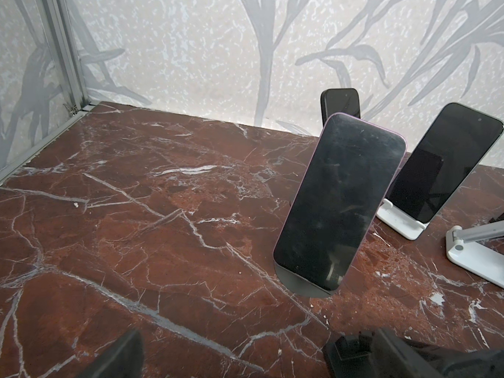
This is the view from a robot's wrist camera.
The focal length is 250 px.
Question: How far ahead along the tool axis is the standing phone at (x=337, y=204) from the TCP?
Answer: 5.5 in.

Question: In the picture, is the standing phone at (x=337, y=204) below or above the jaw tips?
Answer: Above.

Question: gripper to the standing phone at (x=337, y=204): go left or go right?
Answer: Right.

